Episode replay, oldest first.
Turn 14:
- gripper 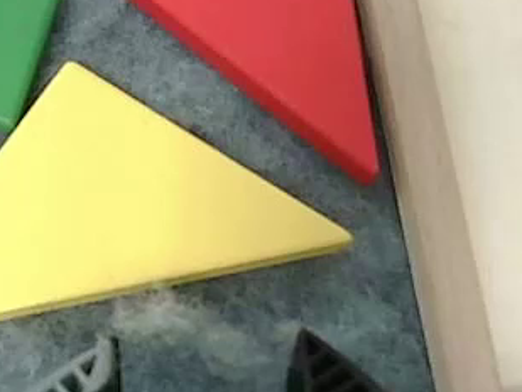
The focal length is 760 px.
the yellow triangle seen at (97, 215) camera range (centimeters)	15
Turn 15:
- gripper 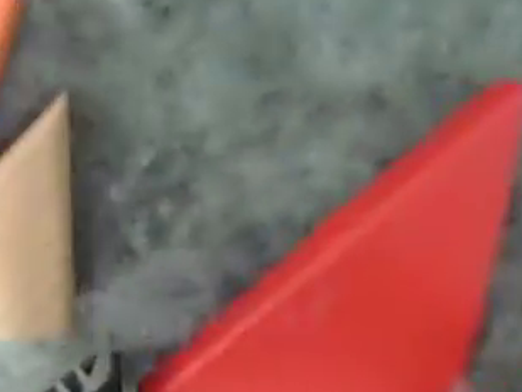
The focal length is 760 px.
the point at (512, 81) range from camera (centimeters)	11
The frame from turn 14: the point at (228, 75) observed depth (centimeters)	16
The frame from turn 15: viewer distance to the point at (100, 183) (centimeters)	11
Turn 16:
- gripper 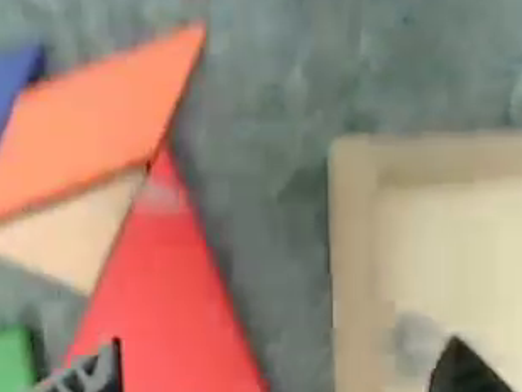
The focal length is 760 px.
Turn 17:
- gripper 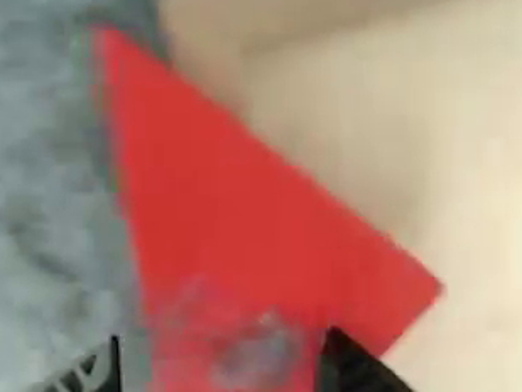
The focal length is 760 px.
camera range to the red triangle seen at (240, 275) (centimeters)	13
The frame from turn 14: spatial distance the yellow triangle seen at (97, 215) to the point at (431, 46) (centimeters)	8
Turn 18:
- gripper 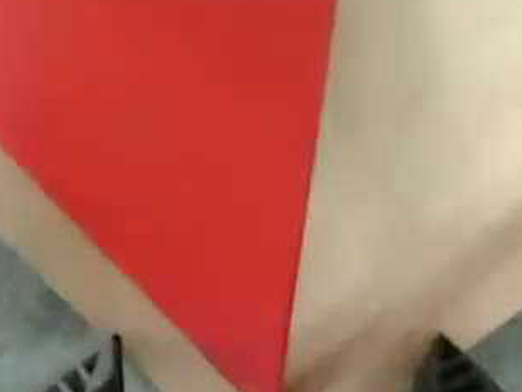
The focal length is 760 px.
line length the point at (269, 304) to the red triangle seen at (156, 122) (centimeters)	3
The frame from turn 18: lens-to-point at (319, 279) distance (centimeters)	13
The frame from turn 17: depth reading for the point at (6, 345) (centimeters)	14
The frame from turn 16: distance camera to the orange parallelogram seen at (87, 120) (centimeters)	19
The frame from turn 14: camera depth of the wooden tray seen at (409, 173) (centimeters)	16
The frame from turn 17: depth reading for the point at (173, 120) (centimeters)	12
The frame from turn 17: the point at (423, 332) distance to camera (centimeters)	15
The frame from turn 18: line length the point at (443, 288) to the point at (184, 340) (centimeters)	4
